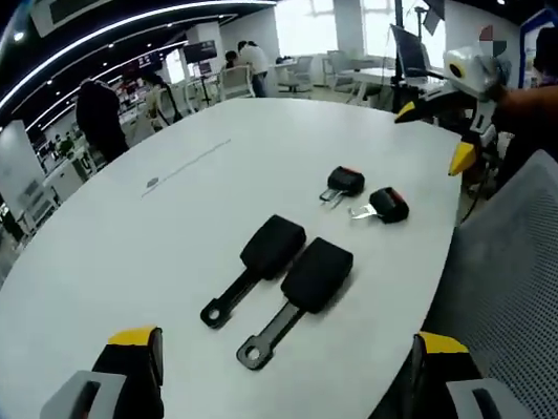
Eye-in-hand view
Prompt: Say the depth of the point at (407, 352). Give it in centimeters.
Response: Its depth is about 16.0 centimeters.

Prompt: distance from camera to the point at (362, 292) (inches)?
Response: I'd estimate 8.8 inches.

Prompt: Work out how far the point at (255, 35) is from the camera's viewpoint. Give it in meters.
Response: I'd estimate 3.738 meters.

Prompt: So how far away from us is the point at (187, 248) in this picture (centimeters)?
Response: 31.4 centimeters or so.

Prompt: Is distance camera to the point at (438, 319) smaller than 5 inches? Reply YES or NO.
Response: NO.

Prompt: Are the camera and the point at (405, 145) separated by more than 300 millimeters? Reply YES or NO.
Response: YES.

